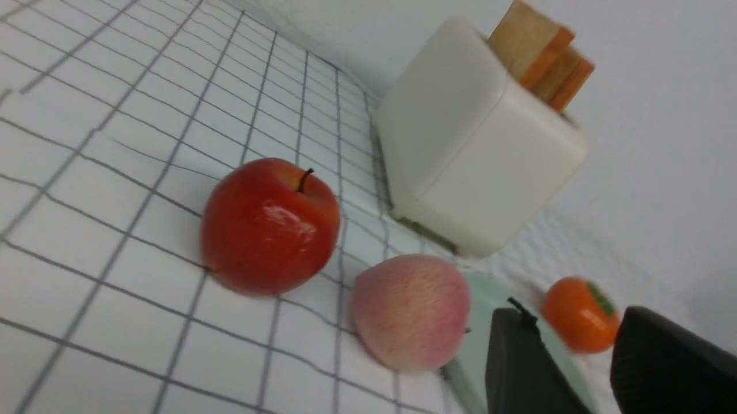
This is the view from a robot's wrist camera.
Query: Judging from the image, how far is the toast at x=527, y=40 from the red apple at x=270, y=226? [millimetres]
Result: Approx. 339 millimetres.
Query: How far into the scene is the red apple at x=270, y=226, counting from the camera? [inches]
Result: Approx. 10.6 inches.
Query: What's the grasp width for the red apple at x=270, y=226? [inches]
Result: Approx. 2.9 inches.
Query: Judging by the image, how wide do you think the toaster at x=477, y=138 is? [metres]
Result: Approx. 0.160 metres.
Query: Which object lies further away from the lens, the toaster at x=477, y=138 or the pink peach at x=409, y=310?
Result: The toaster.
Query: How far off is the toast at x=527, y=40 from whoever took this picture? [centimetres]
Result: Approx. 48.7 centimetres.
